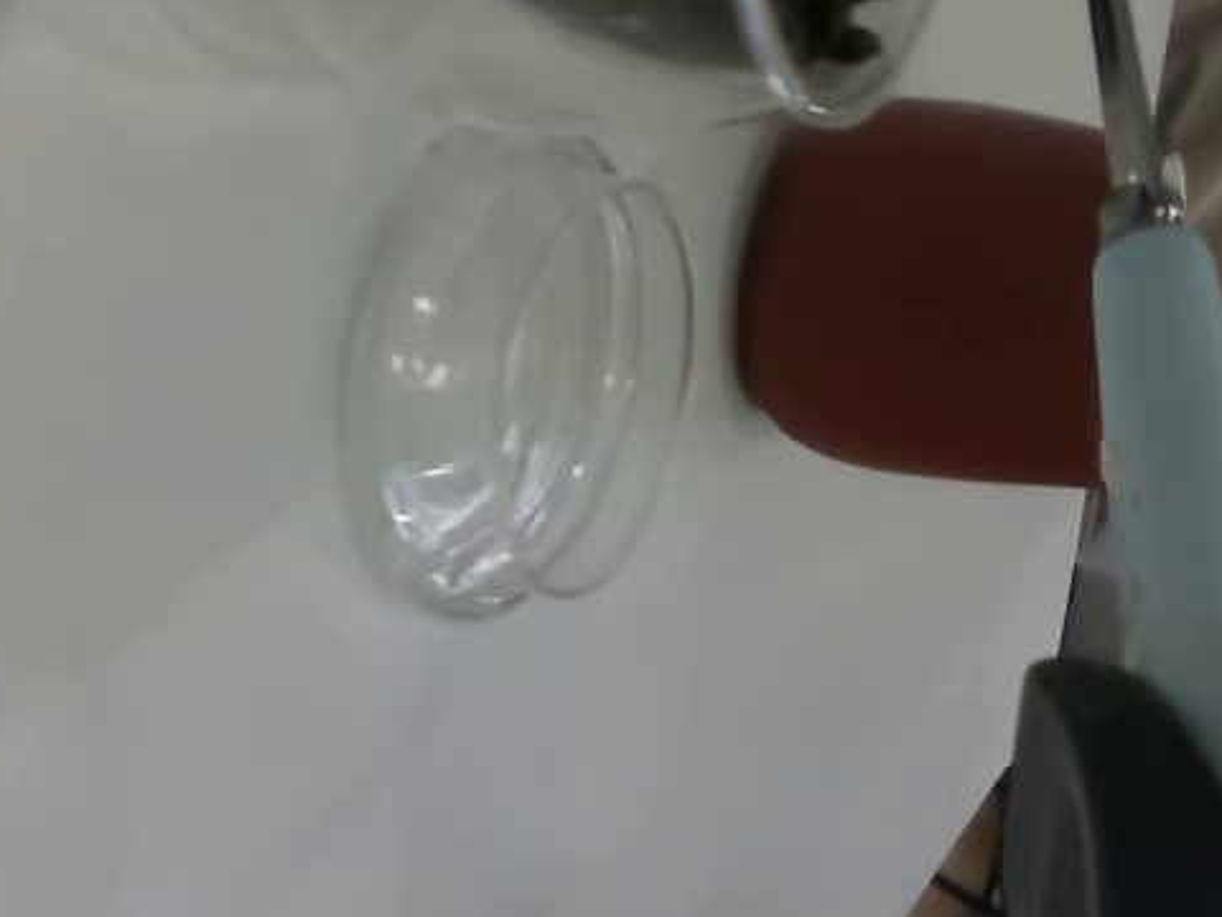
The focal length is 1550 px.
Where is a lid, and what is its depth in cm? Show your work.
Position in the image: (520, 324)
Endpoints: (486, 616), (542, 140)
Size in the image = sqrt((542 - 486)^2 + (616 - 140)^2) = 479 px
Real size ≈ 9.0 cm
Depth = focal length * real size / size in the image = 1550 * 9.0 / 479 = 29.1 cm
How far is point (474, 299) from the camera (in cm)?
27.0
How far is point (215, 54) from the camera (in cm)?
20.4
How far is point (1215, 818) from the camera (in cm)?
8.6
